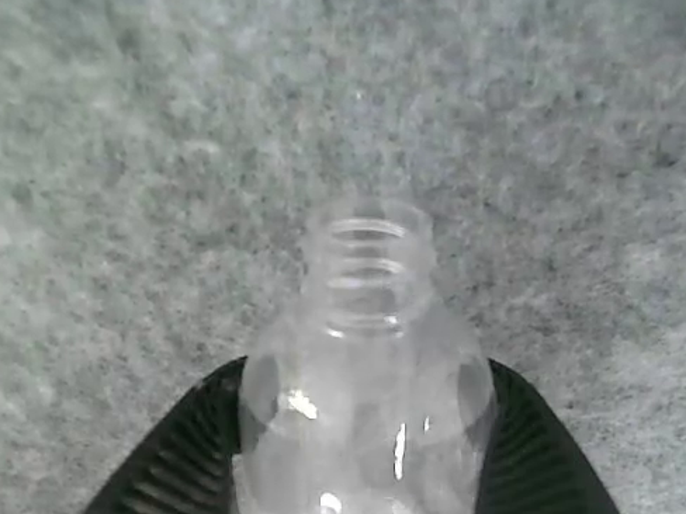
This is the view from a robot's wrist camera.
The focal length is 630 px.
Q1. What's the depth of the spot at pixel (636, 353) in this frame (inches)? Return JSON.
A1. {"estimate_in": 4.9}

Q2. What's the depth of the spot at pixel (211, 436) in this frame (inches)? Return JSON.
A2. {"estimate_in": 4.1}

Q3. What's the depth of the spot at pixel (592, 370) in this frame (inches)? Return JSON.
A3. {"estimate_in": 5.0}

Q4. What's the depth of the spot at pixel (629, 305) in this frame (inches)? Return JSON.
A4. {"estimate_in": 4.8}

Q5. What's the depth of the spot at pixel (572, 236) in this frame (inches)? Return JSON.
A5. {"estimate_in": 4.6}

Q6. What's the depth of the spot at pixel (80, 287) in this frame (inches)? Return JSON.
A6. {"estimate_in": 5.2}

